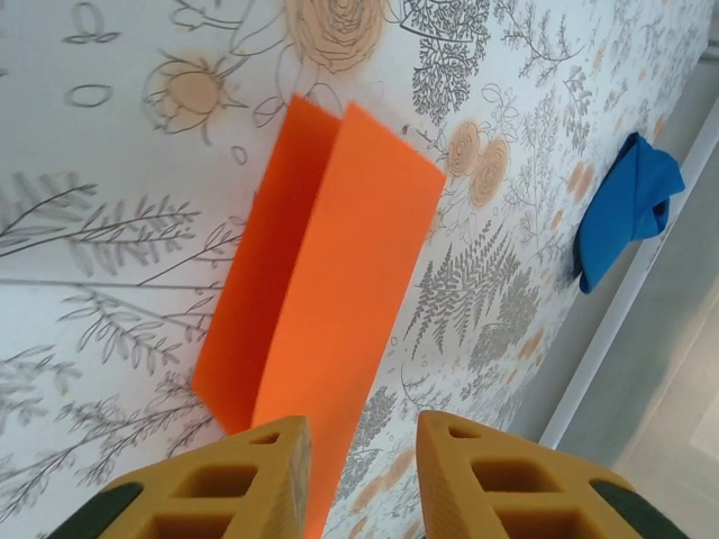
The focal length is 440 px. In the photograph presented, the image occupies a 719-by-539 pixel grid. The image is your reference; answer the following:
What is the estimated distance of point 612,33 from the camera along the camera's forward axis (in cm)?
30.3

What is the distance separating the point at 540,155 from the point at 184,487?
29.7cm

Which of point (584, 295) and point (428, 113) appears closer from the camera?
point (428, 113)

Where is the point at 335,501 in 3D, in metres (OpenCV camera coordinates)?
(-0.012, 0.148, 0.281)

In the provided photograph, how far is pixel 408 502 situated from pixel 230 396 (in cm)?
34.0

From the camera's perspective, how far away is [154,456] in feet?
0.48

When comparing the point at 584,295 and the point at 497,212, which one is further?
the point at 584,295

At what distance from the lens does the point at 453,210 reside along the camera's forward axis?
0.765 ft

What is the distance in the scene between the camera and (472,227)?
26.1 centimetres

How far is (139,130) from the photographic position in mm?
101

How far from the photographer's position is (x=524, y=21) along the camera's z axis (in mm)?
208

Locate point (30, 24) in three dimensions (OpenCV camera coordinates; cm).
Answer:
(-5.9, -4.5, 8.0)

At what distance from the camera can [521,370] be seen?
1.821ft

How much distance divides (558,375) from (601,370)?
0.06m

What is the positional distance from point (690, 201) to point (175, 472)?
0.80 metres

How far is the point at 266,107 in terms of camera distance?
0.404ft

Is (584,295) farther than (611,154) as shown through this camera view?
Yes
